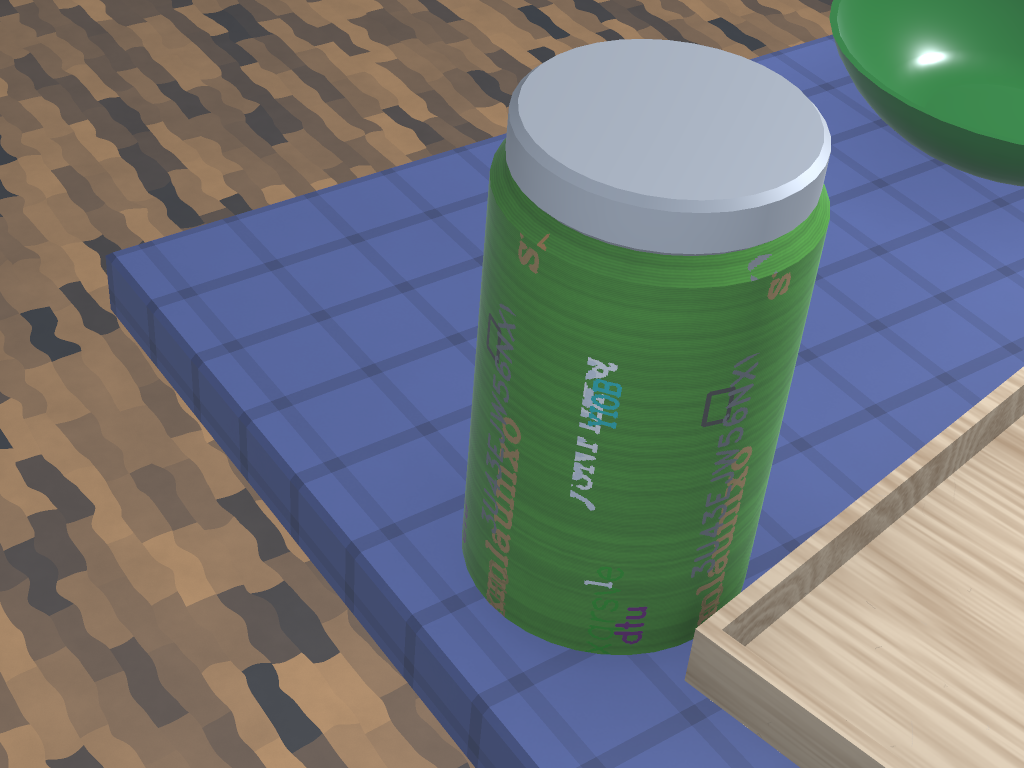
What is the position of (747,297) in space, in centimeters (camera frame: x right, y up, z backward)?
(5.4, 2.0, -38.2)

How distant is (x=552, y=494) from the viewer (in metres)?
0.423

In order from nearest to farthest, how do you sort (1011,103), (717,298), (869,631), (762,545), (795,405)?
(717,298)
(869,631)
(762,545)
(795,405)
(1011,103)

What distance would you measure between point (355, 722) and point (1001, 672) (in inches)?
36.33

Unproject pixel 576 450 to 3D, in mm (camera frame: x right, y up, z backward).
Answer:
(16, -16, -410)

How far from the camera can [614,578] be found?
435 mm

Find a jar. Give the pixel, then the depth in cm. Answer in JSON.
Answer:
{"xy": [637, 337], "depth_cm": 38.4}

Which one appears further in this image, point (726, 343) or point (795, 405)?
point (795, 405)

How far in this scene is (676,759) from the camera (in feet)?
1.431

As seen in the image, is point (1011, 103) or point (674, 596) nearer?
point (674, 596)

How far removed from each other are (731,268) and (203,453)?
1.223 meters

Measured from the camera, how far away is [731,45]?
222.9 centimetres

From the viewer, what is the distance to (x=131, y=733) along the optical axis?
1302 mm

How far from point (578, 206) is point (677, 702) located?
0.150m

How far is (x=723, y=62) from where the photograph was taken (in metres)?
0.414

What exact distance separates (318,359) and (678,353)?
192mm

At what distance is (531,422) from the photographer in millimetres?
414

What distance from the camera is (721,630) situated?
44.1cm
